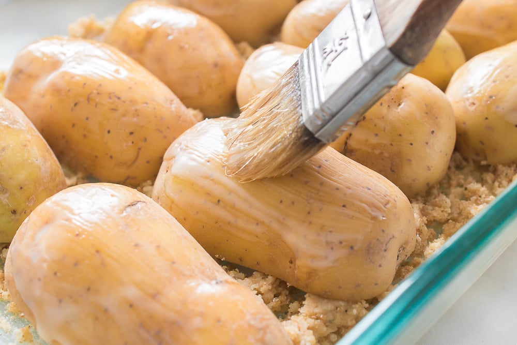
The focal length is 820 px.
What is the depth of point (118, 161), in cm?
30.6
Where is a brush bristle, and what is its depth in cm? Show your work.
Pixel: (270, 133)
Endpoints: (243, 180), (297, 63)
Span in the image = sqrt((297 - 243)^2 + (180 - 63)^2) = 129 px
Real span ≈ 3.9 cm
Depth = focal length * real span / span in the image = 820 * 3.9 / 129 = 24.8 cm
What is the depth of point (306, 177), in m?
0.256
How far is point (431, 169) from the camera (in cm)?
28.9
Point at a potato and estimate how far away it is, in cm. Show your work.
Pixel: (291, 217)
Endpoints: (158, 176), (409, 254)
Span in the image = sqrt((409 - 158)^2 + (254 - 176)^2) = 263 px
Real span ≈ 8.3 cm
Depth = focal length * real span / span in the image = 820 * 8.3 / 263 = 25.9 cm
